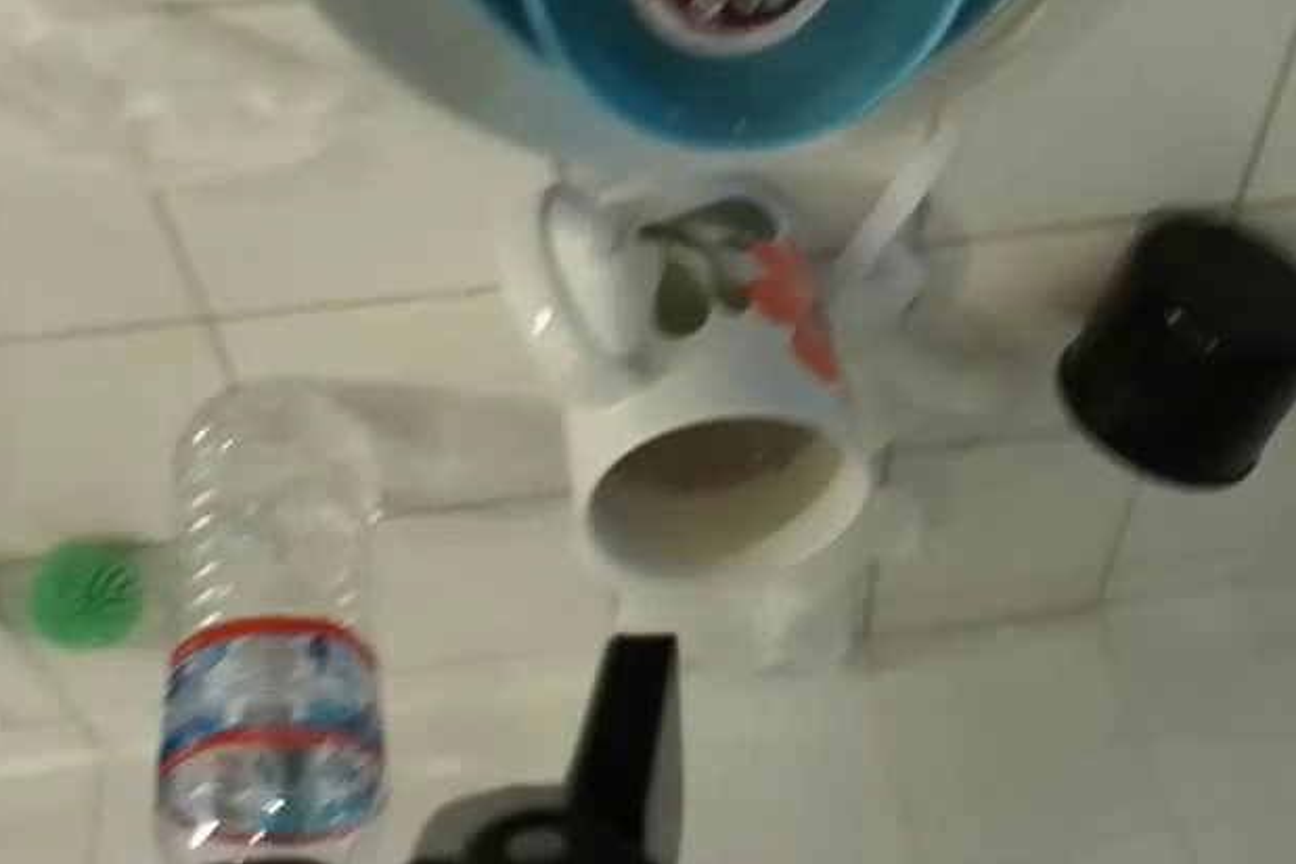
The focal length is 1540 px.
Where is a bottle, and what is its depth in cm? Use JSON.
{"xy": [269, 777], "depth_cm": 40.5}
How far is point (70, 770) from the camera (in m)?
0.64
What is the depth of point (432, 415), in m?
0.51
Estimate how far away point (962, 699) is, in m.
0.66
